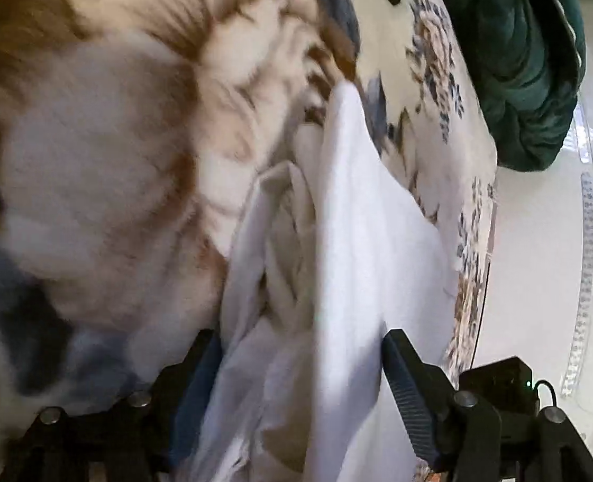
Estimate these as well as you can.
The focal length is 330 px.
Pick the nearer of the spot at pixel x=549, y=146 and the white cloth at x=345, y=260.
the white cloth at x=345, y=260
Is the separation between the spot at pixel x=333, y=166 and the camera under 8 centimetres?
no
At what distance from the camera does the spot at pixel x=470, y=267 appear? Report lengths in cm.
51.7 centimetres
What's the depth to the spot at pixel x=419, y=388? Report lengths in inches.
3.3 inches
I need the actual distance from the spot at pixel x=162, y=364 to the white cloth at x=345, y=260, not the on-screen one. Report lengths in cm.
6.8 centimetres
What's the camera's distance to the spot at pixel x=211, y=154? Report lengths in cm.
9.8 centimetres
